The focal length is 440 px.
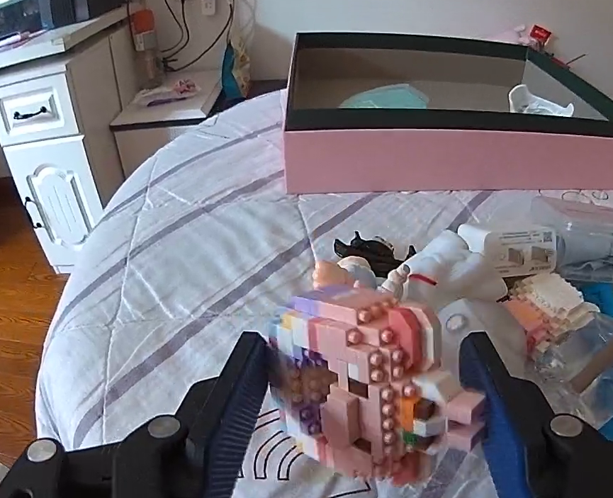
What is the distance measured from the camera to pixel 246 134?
14.34 inches

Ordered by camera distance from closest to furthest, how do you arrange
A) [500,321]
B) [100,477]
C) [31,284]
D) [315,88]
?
[100,477], [500,321], [315,88], [31,284]

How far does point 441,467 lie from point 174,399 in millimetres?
110

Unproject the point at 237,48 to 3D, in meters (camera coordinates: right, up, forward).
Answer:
(-0.224, 0.602, 1.216)

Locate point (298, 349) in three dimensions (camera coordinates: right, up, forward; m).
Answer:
(-0.002, -0.026, 0.111)

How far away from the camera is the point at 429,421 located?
0.089 meters

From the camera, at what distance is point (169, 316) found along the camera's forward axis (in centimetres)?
20.8

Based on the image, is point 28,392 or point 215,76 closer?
point 28,392

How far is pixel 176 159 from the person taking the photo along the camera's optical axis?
0.333 metres

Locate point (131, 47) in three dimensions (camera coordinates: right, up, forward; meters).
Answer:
(-0.574, 0.625, 1.202)

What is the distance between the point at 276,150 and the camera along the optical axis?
1.121 feet

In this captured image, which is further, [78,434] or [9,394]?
[9,394]

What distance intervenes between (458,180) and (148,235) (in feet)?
0.688

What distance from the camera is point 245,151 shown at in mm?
338

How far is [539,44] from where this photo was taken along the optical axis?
4.150ft

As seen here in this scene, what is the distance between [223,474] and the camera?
78 millimetres

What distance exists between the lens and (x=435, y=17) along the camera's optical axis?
1.286m

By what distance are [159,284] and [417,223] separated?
0.157 metres

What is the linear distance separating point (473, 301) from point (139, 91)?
1404 mm

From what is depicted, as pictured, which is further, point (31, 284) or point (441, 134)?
point (31, 284)

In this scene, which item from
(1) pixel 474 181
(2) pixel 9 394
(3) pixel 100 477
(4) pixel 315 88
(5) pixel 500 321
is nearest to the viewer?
(3) pixel 100 477

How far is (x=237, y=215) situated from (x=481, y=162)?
16.9 centimetres

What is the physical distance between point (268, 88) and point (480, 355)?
4.604ft
